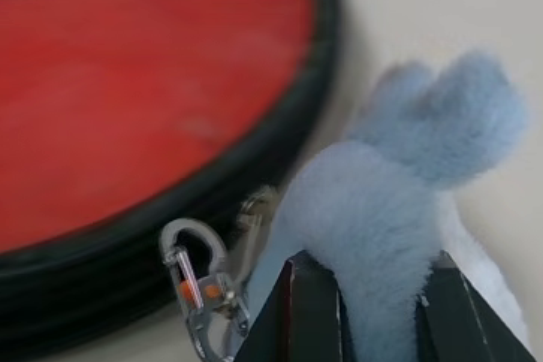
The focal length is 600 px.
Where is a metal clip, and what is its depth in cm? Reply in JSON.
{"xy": [211, 295], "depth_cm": 11.2}
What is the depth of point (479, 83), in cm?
7.9
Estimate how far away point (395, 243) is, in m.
0.077
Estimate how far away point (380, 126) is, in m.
0.090
